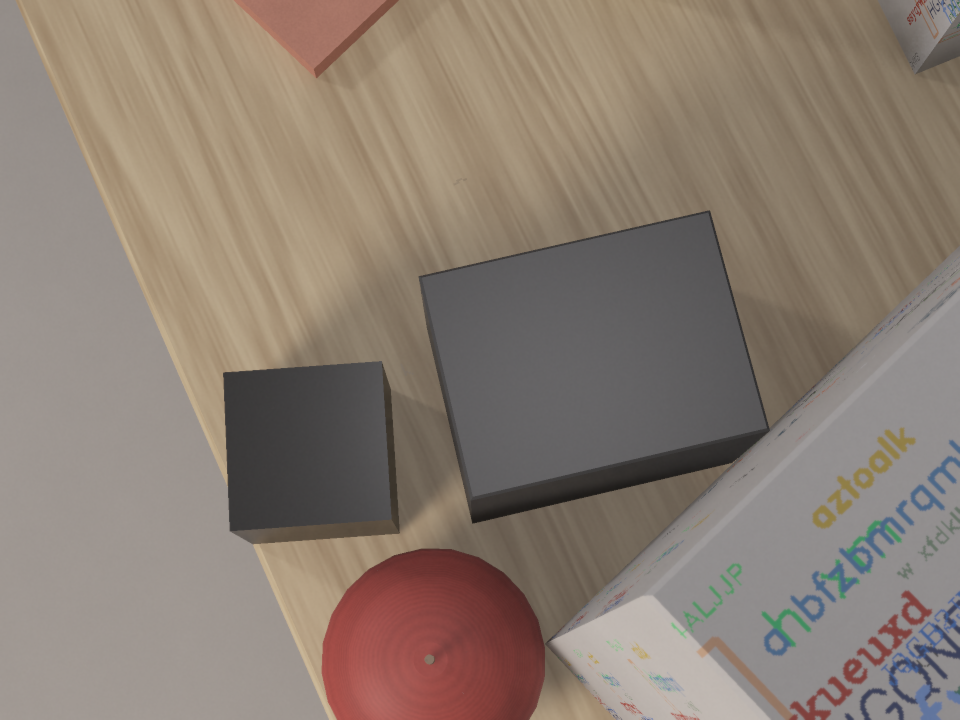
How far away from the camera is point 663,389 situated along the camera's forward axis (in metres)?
0.429

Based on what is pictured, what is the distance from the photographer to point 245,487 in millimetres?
447

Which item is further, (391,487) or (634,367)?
(391,487)

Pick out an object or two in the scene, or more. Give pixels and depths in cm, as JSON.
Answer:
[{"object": "box", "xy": [592, 366], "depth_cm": 43.0}]

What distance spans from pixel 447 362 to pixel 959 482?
25.1 cm

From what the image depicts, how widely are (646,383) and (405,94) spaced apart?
0.146 meters

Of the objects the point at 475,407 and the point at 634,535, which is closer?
the point at 475,407

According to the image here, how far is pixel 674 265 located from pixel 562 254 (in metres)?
0.031

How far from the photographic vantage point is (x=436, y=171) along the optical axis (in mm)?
512

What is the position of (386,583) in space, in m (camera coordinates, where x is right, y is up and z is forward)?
(-0.026, -0.062, 0.438)

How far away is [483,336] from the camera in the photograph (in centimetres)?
43.2

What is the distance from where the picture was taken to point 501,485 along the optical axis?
424 mm

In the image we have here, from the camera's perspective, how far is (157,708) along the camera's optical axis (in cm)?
113.9

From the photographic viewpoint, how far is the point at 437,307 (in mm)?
433

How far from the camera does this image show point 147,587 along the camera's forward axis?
1155 mm

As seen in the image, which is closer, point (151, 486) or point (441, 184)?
point (441, 184)

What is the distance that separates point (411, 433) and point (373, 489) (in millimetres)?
52

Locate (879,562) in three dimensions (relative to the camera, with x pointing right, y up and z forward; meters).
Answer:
(0.047, -0.024, 0.187)
